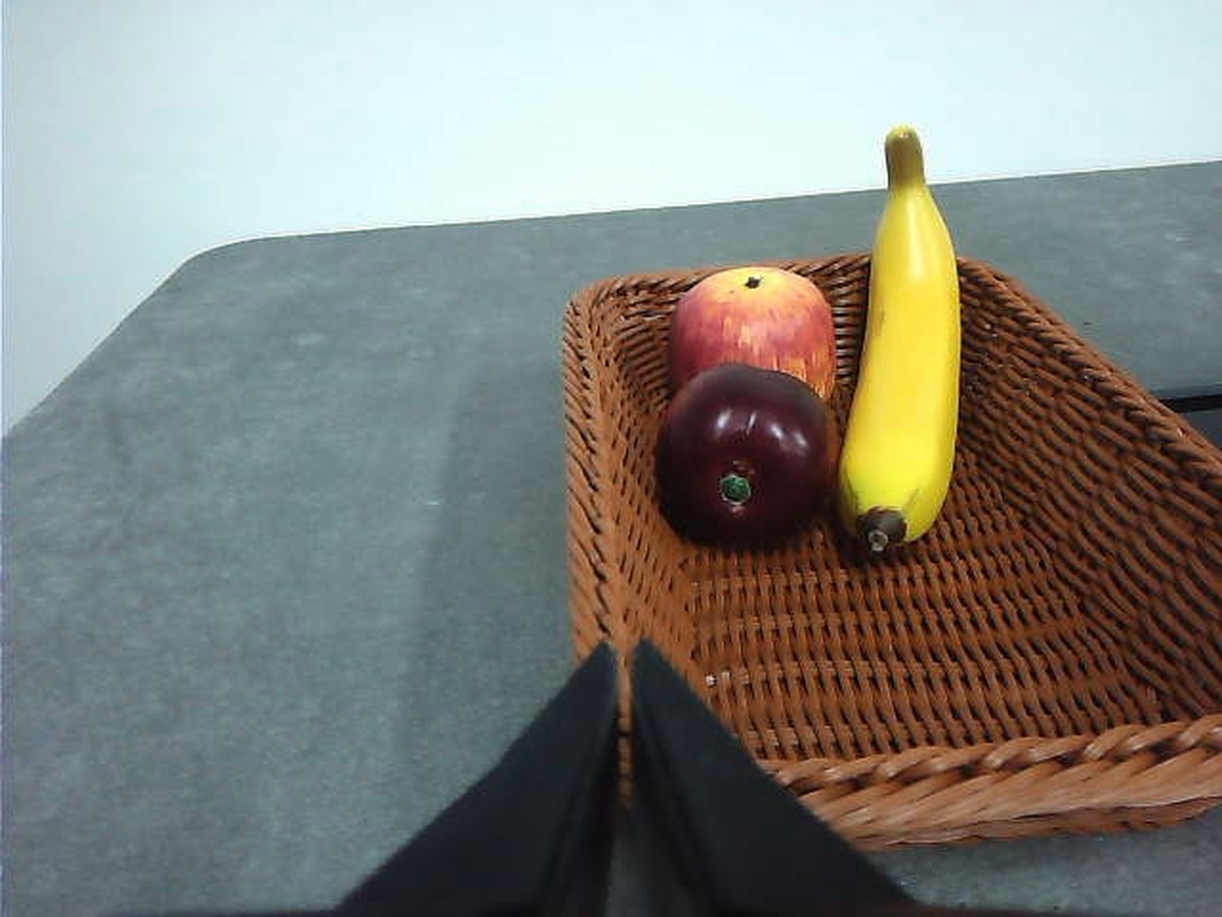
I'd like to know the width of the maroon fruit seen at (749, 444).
2.4 inches
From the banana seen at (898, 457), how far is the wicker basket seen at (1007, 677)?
3.0 inches
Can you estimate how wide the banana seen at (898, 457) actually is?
1.4 inches
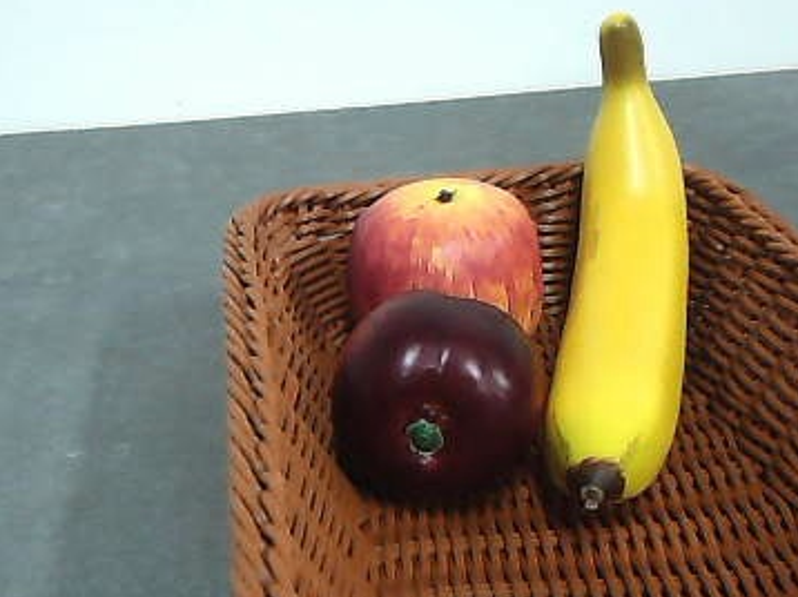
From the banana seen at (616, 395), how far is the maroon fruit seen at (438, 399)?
2.0 inches
